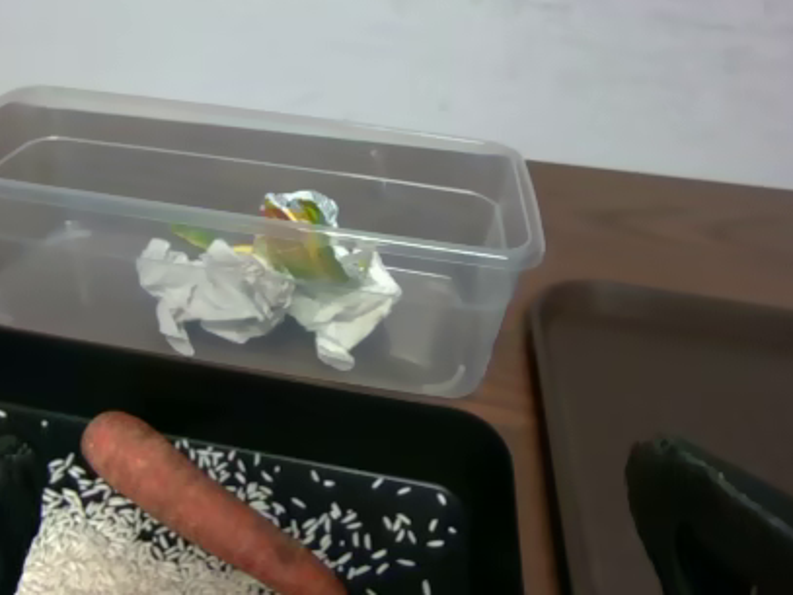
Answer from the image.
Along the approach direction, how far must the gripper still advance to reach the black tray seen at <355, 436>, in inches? About 5.8 inches along the axis.
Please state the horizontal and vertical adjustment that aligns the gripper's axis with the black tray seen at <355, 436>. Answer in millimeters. The gripper should go 11 millimeters right and 130 millimeters down.
